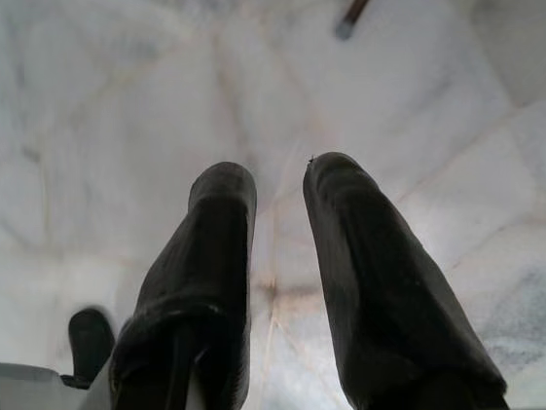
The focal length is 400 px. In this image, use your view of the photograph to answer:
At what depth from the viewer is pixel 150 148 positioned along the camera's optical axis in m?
0.638

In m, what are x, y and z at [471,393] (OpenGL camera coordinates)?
(0.037, -0.035, -0.073)

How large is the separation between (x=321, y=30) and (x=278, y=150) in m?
0.206

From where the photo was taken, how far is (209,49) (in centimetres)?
63.2

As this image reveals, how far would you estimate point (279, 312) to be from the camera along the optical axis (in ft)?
2.122

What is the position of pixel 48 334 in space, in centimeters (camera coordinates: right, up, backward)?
(-37.7, -21.7, -65.2)

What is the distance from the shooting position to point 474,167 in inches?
25.14

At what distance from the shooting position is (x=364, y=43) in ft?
2.066

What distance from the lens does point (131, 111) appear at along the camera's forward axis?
0.636 m

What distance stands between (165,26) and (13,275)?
0.482m

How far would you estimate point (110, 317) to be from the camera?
64.8 centimetres

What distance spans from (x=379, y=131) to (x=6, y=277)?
0.661 metres

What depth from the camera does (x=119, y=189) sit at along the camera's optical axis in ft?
2.102

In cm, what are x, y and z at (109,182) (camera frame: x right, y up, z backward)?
(-26.9, 3.7, -64.0)

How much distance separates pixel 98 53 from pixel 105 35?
3.1 centimetres

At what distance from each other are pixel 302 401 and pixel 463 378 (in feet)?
2.129

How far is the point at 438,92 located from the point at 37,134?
26.03 inches

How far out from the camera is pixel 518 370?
25.89 inches
